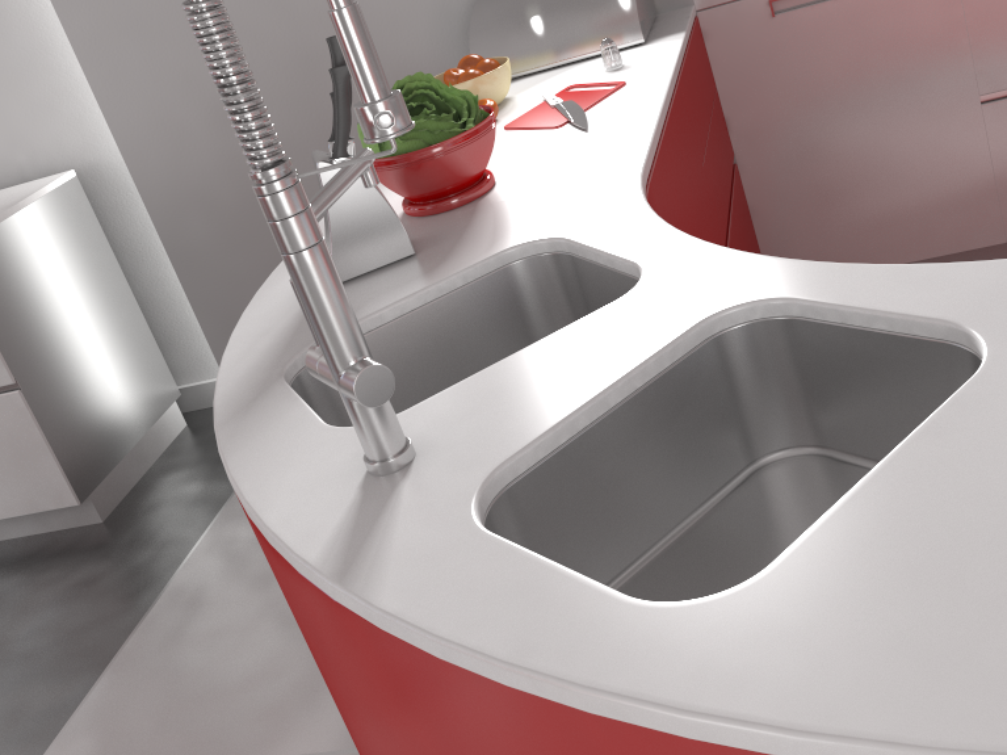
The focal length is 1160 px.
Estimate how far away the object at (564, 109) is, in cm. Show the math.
Opposite edges: (545, 94), (586, 131)
Actual size ~ 10.5 cm
Size in the image = sqrt((586 - 545)**2 + (131 - 94)**2) = 55 px
Depth = focal length * actual size / size in the image = 1160 * 10.5 / 55 = 221.5 cm
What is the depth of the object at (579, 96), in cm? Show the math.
Opposite edges: (505, 128), (624, 83)
Actual size ~ 24.8 cm
Size in the image = sqrt((624 - 505)**2 + (128 - 83)**2) = 127 px
Depth = focal length * actual size / size in the image = 1160 * 24.8 / 127 = 226.5 cm
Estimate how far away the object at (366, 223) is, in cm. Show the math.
Opposite edges: (356, 180), (389, 264)
Actual size ~ 13.2 cm
Size in the image = sqrt((389 - 356)**2 + (264 - 180)**2) = 90 px
Depth = focal length * actual size / size in the image = 1160 * 13.2 / 90 = 170.1 cm
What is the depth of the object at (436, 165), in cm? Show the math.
Opposite edges: (378, 177), (498, 108)
Actual size ~ 22.7 cm
Size in the image = sqrt((498 - 378)**2 + (177 - 108)**2) = 138 px
Depth = focal length * actual size / size in the image = 1160 * 22.7 / 138 = 190.8 cm
